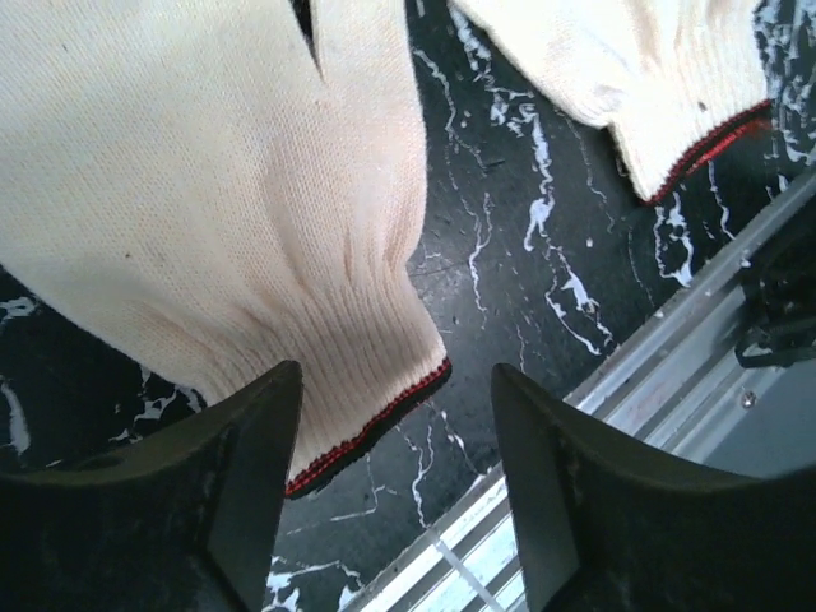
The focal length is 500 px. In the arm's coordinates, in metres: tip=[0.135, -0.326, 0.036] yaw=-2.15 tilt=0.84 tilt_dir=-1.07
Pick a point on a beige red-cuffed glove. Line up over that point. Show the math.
Beige red-cuffed glove: at (664, 73)
Going straight down, the gripper lands at: (375, 362)
Error right in the picture ≈ 0.129 m
Error up in the picture ≈ 0.106 m
Picture right, in the arm's axes = (cos(yaw), sin(yaw)) = (cos(-2.15), sin(-2.15)) = (-0.547, -0.837)
Picture up, in the arm's axes = (-sin(yaw), cos(yaw)) = (0.837, -0.547)
Move = error right × picture right + error up × picture up = 0.129 × (-0.547, -0.837) + 0.106 × (0.837, -0.547) = (0.018, -0.166) m
Target = tip + move = (0.135, -0.326) + (0.018, -0.166) = (0.153, -0.492) m
Length of the move = √(0.018² + (-0.166)²) = 0.167 m
Lined up before the move (within 0.02 m)? 0.167 ≥ 0.02, so no
